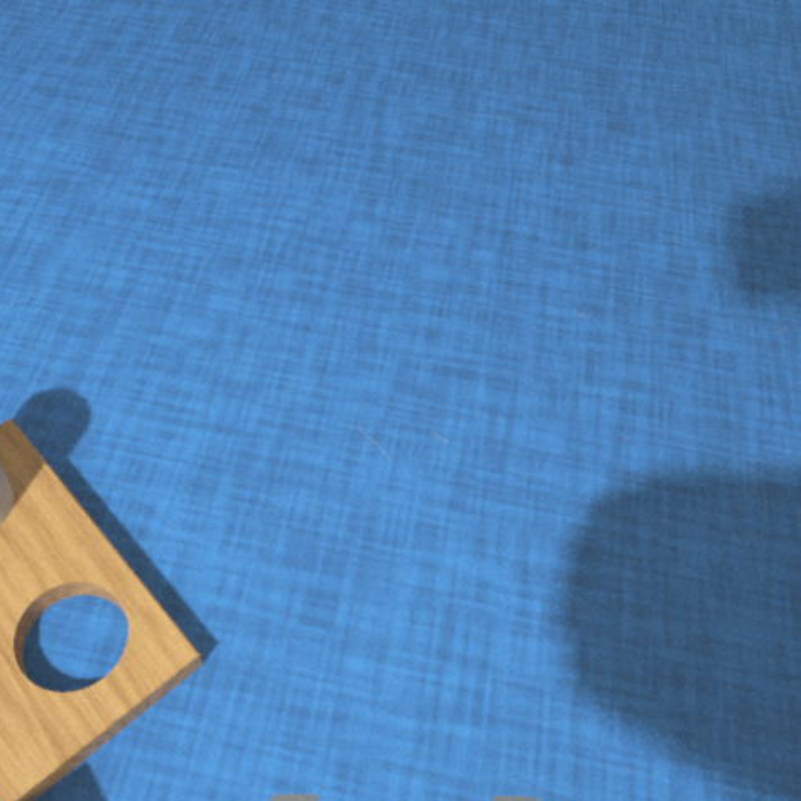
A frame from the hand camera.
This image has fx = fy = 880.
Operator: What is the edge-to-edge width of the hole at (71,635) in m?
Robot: 0.031 metres
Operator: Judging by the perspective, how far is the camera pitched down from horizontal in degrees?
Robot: 56°
